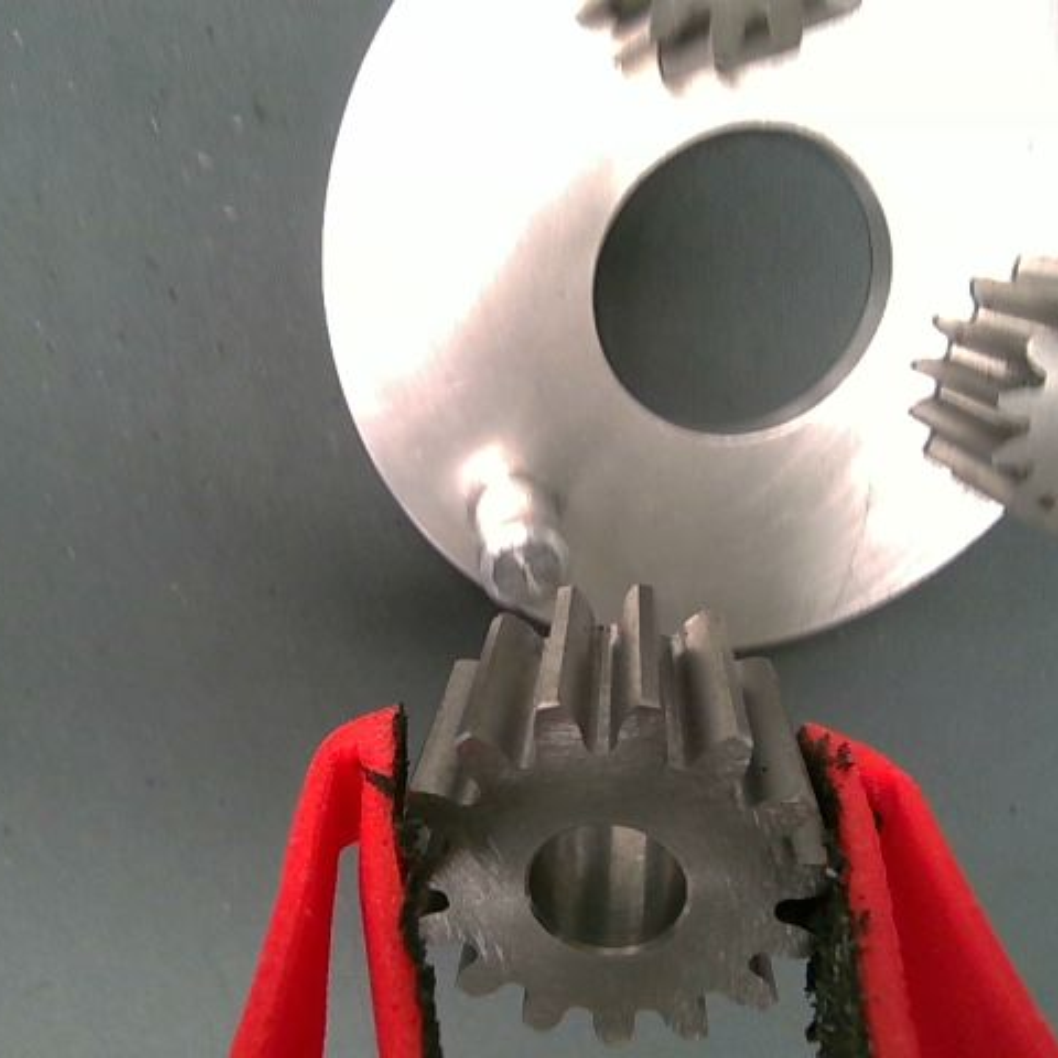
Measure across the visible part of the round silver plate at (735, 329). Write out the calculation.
Actual span ~ 9.8 cm
Edge pixels: (735, 84), (735, 635)
Span in pixels = 635 - 84 = 551 px
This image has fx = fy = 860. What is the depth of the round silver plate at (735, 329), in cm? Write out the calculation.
Distance = focal length * actual span / span in pixels = 860 * 9.8 / 551 = 15.3 cm
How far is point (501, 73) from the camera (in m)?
0.13
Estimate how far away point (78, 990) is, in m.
0.21
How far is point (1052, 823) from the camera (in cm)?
20.9
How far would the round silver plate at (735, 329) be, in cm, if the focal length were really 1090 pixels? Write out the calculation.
Distance = focal length * actual span / span in pixels = 1090 * 9.8 / 551 = 19.4 cm
